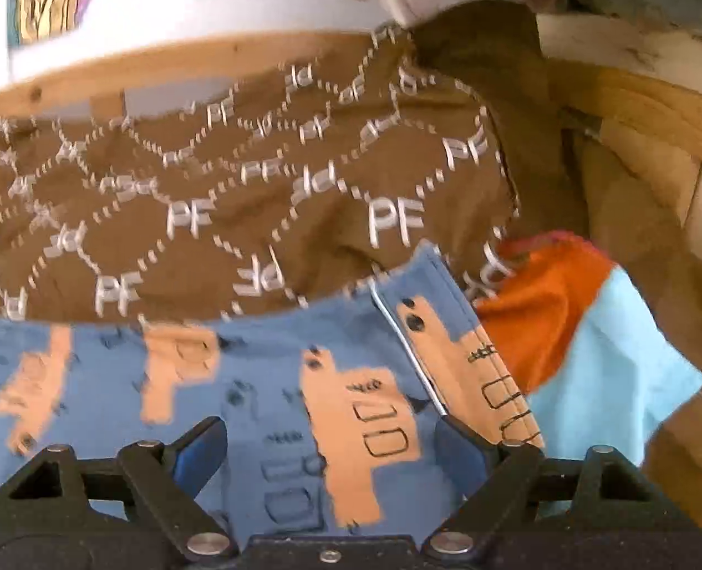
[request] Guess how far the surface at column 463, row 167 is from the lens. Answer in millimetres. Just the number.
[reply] 228
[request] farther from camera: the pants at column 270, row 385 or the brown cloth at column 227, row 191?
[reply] brown cloth
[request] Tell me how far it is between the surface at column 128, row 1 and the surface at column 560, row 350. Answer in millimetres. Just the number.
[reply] 642
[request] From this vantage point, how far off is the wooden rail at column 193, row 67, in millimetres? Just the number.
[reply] 442
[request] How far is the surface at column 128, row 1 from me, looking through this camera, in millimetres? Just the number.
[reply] 419
